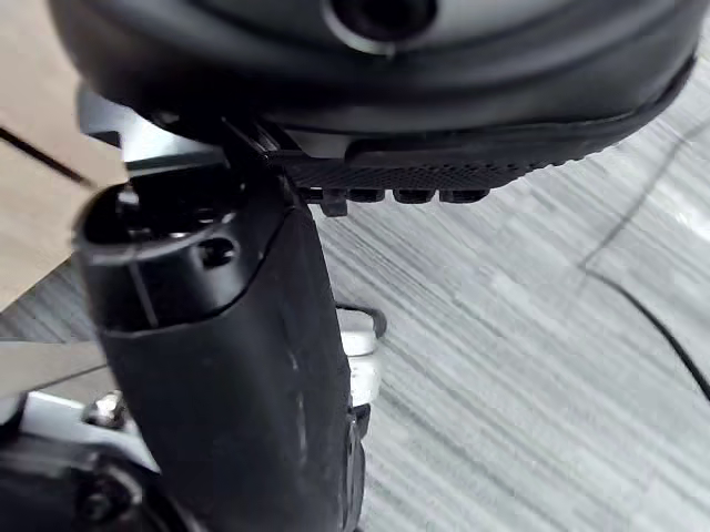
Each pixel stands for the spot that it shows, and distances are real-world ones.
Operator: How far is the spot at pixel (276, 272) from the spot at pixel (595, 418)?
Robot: 0.785 m
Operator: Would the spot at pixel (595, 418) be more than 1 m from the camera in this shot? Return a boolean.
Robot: false
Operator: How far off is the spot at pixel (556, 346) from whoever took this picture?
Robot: 0.662 m
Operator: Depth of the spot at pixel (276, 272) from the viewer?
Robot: 0.062 m
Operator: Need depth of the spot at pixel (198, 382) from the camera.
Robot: 0.056 m
